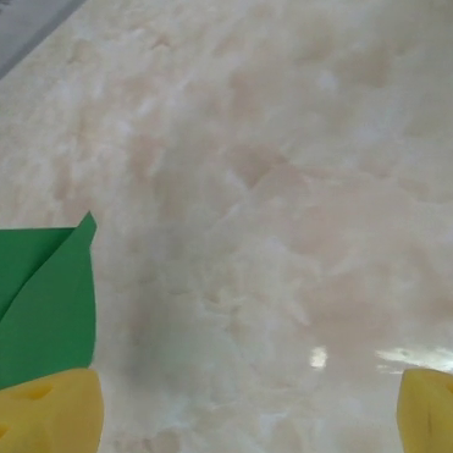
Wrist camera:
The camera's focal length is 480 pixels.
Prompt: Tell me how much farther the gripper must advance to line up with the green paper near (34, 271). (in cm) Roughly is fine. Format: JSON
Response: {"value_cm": 15}

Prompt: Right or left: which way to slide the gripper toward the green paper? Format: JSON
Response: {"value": "left"}

